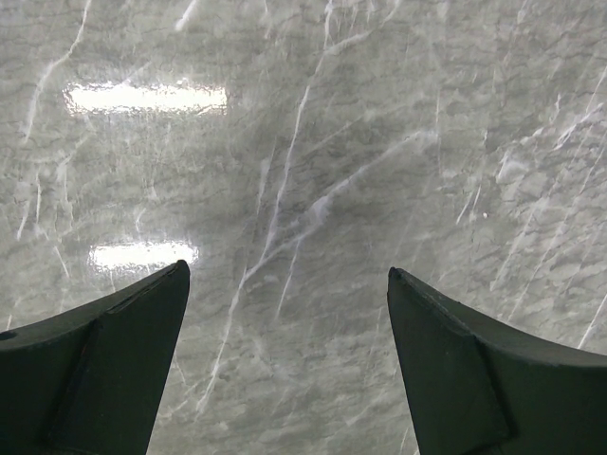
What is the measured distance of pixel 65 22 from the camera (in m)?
0.19

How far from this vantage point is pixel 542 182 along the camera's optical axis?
0.26 m

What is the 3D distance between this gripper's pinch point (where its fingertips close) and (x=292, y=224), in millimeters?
92

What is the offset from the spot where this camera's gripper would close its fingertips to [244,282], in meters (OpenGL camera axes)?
(-0.032, -0.017, -0.094)

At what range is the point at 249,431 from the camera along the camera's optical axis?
10.76 inches

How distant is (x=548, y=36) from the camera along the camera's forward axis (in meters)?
0.24

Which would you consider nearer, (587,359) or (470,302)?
(587,359)

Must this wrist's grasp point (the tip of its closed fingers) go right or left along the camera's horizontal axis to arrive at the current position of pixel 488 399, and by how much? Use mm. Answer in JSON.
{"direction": "right", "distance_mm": 41}

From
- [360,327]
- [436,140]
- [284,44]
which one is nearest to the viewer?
[284,44]

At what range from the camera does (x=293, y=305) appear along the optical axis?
25.4 cm

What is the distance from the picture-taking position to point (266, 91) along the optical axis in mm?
216

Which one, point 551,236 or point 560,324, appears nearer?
point 551,236

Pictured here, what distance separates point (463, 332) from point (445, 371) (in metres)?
0.01

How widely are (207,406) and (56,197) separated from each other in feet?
0.56

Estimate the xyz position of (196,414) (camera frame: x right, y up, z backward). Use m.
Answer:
(-0.075, -0.132, -0.262)

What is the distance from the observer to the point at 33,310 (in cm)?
22.4

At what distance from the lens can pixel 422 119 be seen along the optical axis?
0.24m

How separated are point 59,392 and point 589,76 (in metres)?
0.33

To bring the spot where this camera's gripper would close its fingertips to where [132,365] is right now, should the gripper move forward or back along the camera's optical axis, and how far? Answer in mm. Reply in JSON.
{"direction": "back", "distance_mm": 48}

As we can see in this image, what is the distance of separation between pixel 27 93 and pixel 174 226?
10.3 cm

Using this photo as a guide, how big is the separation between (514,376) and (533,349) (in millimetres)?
15

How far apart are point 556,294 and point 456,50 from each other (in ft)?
0.67

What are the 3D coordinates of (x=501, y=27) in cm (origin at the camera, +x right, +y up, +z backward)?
(12.5, 12.7, -23.1)

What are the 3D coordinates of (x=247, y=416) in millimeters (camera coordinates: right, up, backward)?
(-40, -136, -269)

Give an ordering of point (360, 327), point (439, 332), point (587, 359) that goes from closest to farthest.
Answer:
point (587, 359)
point (439, 332)
point (360, 327)

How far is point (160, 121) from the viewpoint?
0.21m

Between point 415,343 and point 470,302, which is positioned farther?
point 470,302
